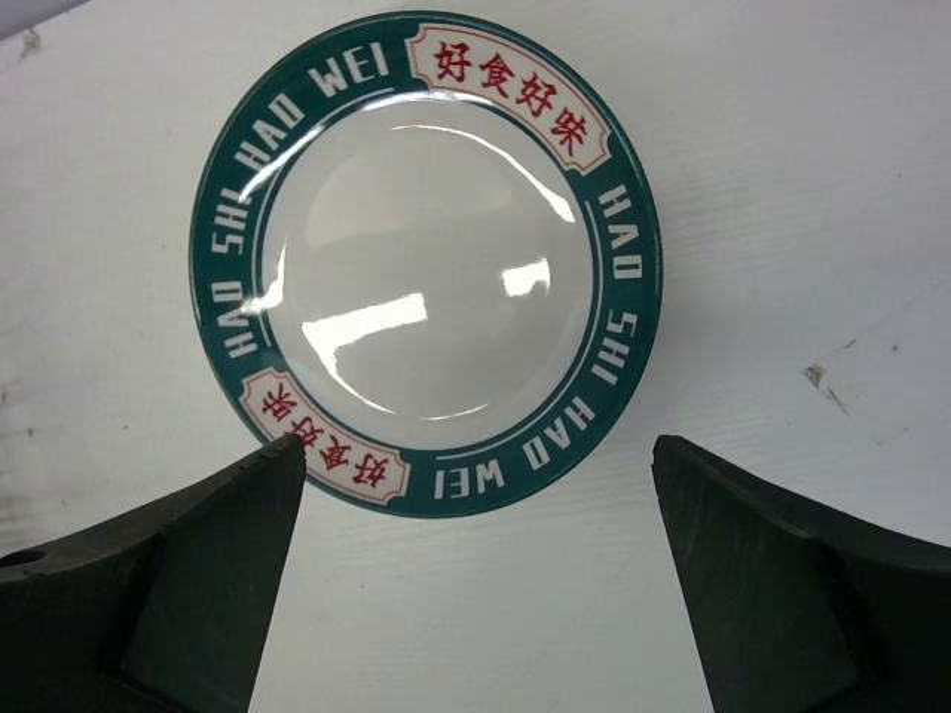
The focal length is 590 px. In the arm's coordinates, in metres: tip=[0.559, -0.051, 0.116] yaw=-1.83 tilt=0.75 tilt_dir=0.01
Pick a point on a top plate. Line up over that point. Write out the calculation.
Top plate: pixel (431, 260)
Where the gripper would land: (537, 383)
Error right in the image ≈ -0.049 m
Error up in the image ≈ 0.053 m
Image right, in the arm's axes = (cos(yaw), sin(yaw)) = (cos(-1.83), sin(-1.83)) = (-0.256, -0.967)
Image up, in the arm's axes = (-sin(yaw), cos(yaw)) = (0.967, -0.256)
Move = error right × image right + error up × image up = -0.049 × (-0.256, -0.967) + 0.053 × (0.967, -0.256) = (0.064, 0.034) m
Goal = tip + move = (0.559, -0.051) + (0.064, 0.034) = (0.623, -0.017) m
Distance to move = √(0.064² + 0.034²) = 0.072 m
Lined up before moving (within 0.02 m)? 0.072 ≥ 0.02, so no
